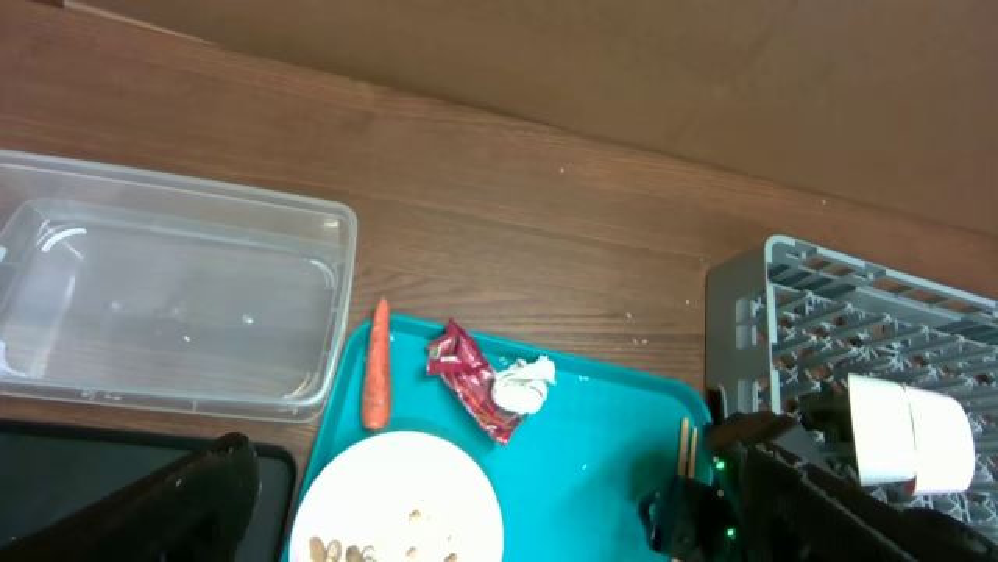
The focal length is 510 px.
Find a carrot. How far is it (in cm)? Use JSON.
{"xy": [376, 403], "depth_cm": 47.9}
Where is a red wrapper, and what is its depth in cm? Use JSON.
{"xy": [459, 364], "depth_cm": 50.9}
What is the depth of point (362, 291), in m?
0.547
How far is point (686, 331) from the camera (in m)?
0.627
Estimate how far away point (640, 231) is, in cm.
66.5
